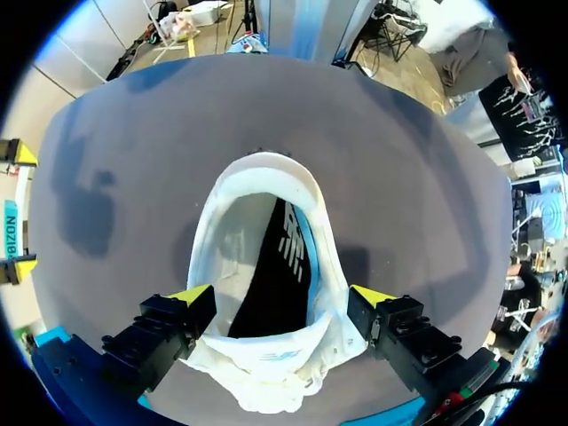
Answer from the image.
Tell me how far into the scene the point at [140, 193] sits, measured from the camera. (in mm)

188 millimeters

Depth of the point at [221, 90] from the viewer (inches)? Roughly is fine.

8 inches

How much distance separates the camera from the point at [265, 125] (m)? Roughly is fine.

0.20 meters

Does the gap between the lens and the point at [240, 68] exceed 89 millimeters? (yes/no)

yes

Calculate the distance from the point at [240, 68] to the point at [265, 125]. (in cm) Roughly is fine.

12 centimeters

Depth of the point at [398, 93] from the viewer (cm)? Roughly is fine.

22 centimeters

